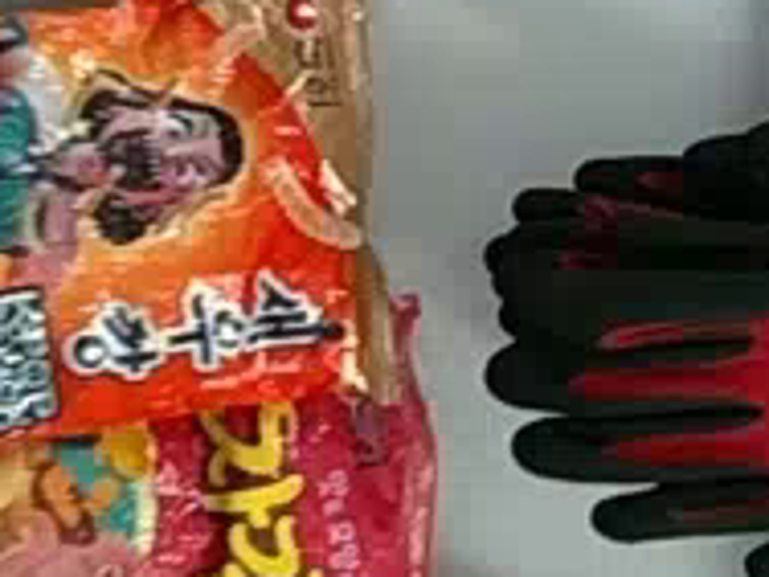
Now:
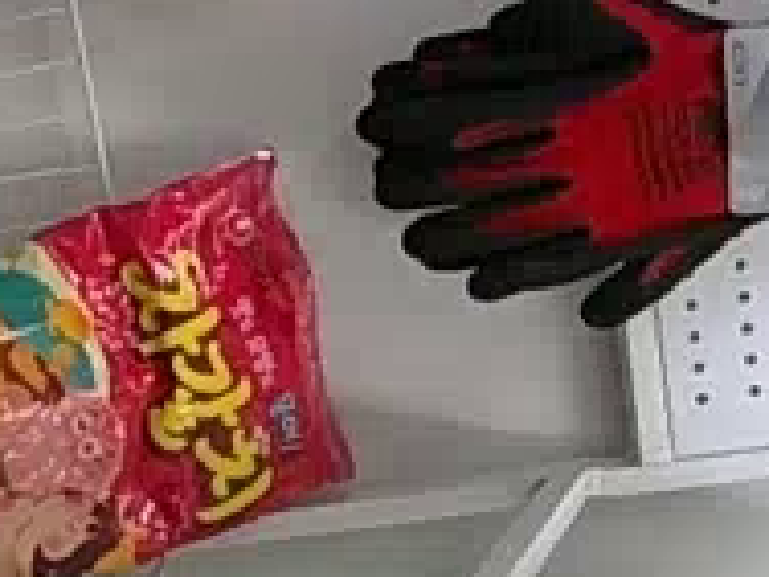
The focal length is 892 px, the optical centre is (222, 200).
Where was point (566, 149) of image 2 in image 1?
[764, 365]
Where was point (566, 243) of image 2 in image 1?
[739, 489]
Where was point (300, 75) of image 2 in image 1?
[433, 165]
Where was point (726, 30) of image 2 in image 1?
out of view
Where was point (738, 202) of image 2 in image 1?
out of view
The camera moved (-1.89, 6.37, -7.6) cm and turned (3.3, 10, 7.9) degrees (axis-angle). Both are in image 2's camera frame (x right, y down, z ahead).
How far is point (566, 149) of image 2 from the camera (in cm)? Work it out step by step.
Match in image 1: (764, 365)
Lens distortion: small
Without the rotation = (764, 365) rotated by (-3.3, -10, -7.9) degrees = (593, 342)
Parallax in y = 342 - 149 = 193 px
Pixels from centre = 342 - 200 = 142 px
Depth = (focal length × move down - pixels from centre × move ahead) / parallax = (892 × 6.37 - 142 × (-7.6)) / 193 = (5682.04 - (-1079.2)) / 193 = 6761.24 / 193 = 35.0 cm
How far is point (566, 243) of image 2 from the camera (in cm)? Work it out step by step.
Match in image 1: (739, 489)
Lens distortion: small
Without the rotation = (739, 489) rotated by (-3.3, -10, -7.9) degrees = (590, 461)
Parallax in y = 461 - 243 = 218 px
Pixels from centre = 461 - 200 = 261 px
Depth = (focal length × move down - pixels from centre × move ahead) / parallax = (892 × 6.37 - 261 × (-7.6)) / 218 = (5682.04 - (-1983.6)) / 218 = 7665.64 / 218 = 35.2 cm
